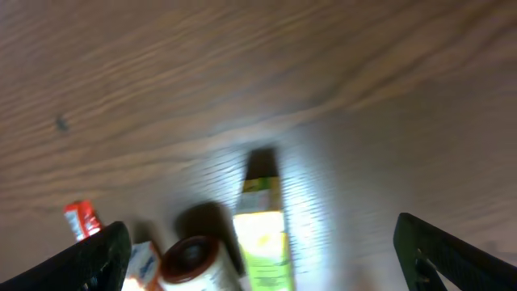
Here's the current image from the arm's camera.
If the gripper were to line up with the red snack packet, would it shift left or right? left
How far is the package @ 262,238 laterally from where the fingertips are? right by 0.5 cm
Question for the scene: gripper goes 7 cm ahead in its facing direction — is the red snack packet still beyond it? (Y/N) Y
